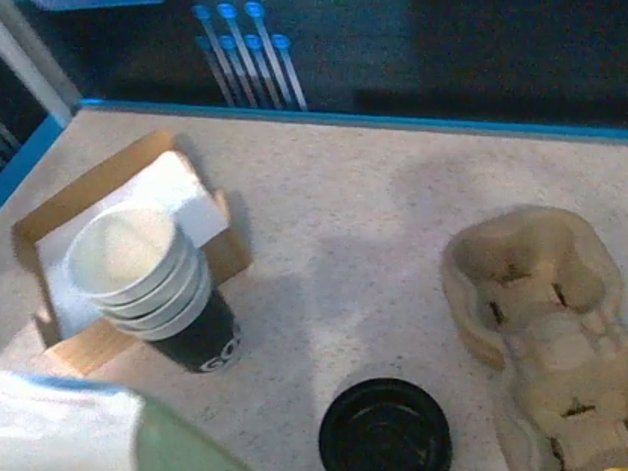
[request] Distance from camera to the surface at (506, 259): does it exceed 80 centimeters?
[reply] Nope
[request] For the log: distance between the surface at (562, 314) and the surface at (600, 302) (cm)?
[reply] Best guess: 2.6 centimeters.
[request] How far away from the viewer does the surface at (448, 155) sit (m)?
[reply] Looks like 0.603 meters.
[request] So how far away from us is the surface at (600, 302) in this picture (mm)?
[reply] About 381 millimeters from the camera.
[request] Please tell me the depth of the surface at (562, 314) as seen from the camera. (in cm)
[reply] The surface at (562, 314) sits about 37.9 centimeters away.
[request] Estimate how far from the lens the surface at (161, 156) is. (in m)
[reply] It's about 0.702 meters away.
